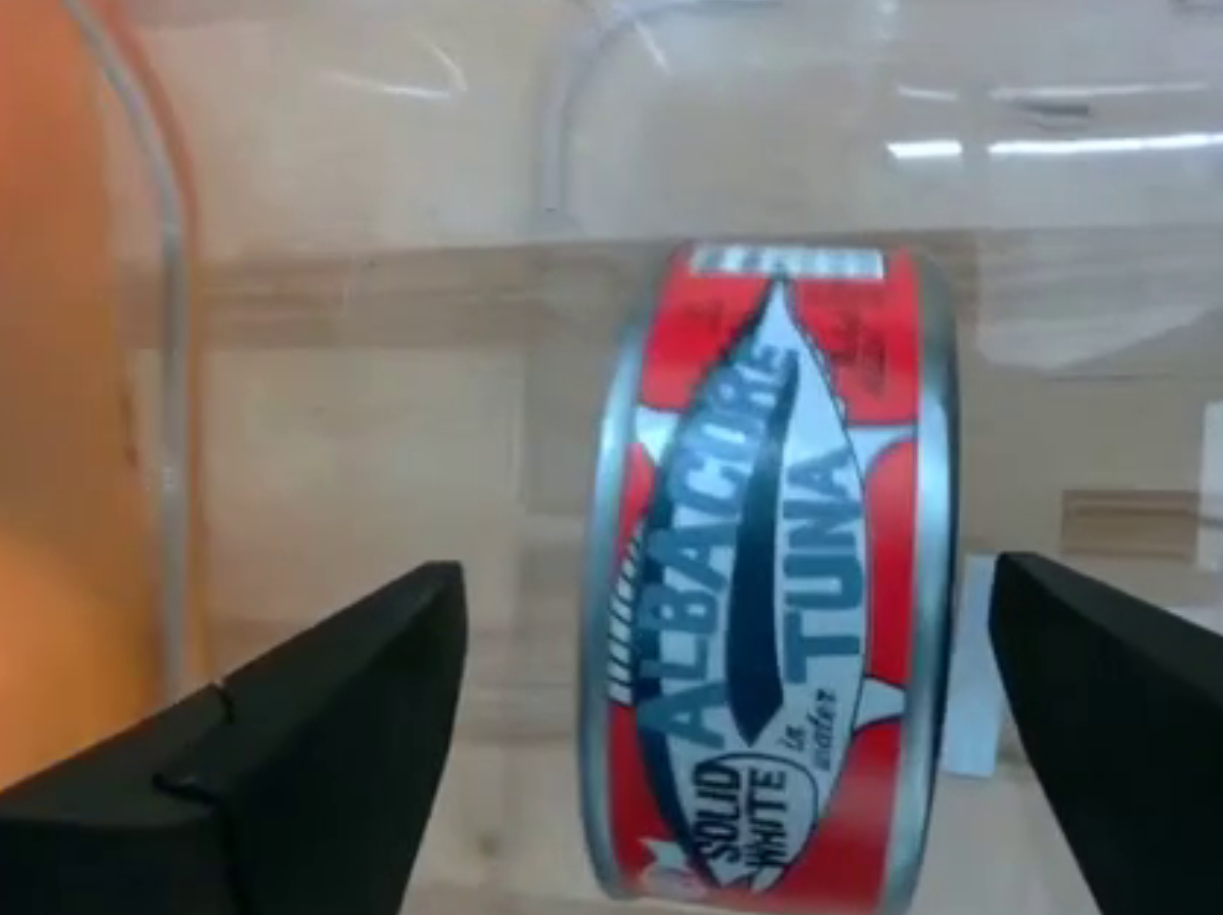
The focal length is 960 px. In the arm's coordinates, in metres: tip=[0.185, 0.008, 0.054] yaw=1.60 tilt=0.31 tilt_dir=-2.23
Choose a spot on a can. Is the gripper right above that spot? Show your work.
Can: pixel (766, 576)
Going straight down, the gripper lands at: (754, 617)
Offset right in the picture ≈ 0.003 m
Offset up in the picture ≈ 0.011 m
Picture right, in the arm's axes = (cos(yaw), sin(yaw)) = (cos(1.60), sin(1.60)) = (-0.029, 1.000)
Picture up, in the arm's axes = (-sin(yaw), cos(yaw)) = (-1.000, -0.029)
Move = offset right × picture right + offset up × picture up = 0.003 × (-0.029, 1.000) + 0.011 × (-1.000, -0.029) = (-0.011, 0.003) m
Target = tip + move = (0.185, 0.008) + (-0.011, 0.003) = (0.174, 0.011) m
Distance to move = √((-0.011)² + 0.003²) = 0.011 m
Lined up (within 0.02 m)? 0.011 < 0.02, so yes
